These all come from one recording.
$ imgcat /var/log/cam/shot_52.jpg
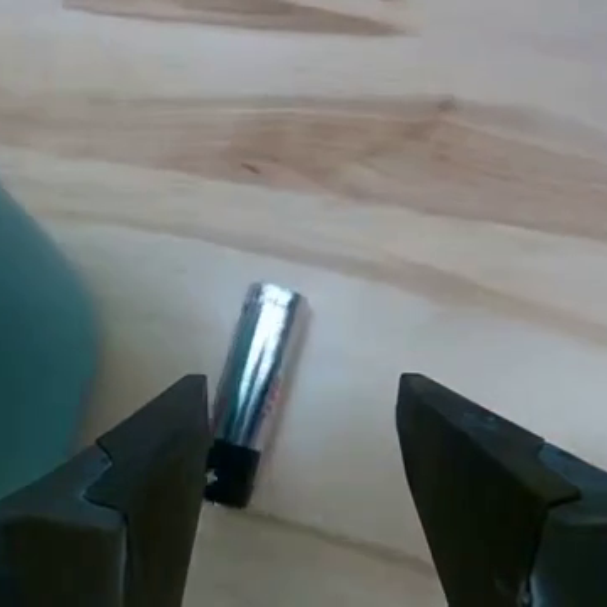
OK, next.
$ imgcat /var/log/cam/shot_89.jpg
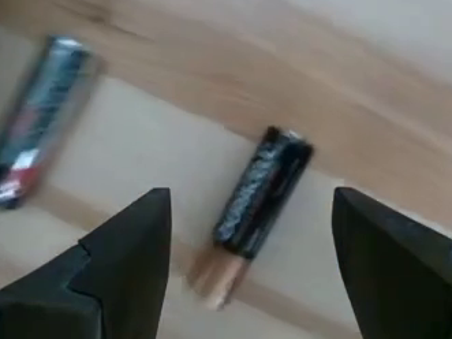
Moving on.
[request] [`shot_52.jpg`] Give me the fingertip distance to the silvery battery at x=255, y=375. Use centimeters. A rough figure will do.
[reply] ~2 centimeters
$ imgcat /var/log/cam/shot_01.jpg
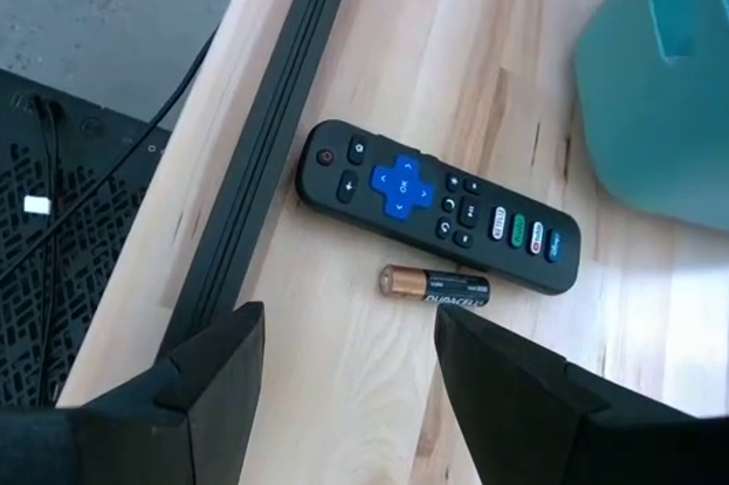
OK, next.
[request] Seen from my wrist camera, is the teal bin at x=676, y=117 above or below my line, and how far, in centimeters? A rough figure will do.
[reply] up 4 centimeters
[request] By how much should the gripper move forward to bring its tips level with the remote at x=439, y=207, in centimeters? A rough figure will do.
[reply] ~9 centimeters
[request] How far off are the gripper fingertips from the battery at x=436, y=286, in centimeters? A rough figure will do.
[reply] ~9 centimeters
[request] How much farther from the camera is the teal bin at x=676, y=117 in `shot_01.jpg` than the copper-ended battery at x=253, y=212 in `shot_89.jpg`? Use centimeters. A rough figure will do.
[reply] 6 centimeters
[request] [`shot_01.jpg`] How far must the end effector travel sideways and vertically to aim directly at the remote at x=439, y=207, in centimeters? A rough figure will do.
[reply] right 4 centimeters; up 1 centimeter
